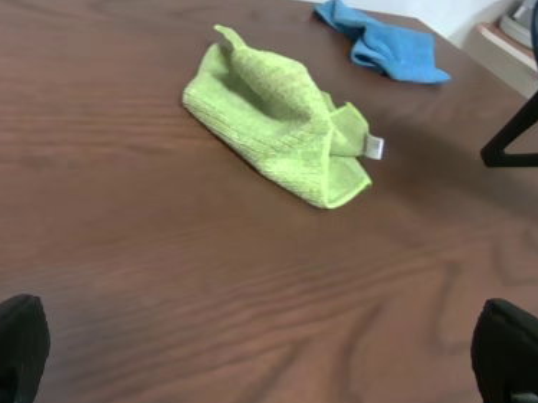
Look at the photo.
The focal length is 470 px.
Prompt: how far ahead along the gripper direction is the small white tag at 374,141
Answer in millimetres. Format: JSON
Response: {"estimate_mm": 341}

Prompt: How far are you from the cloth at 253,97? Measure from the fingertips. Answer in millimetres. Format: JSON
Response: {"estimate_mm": 369}

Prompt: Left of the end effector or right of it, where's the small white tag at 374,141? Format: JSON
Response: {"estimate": "right"}

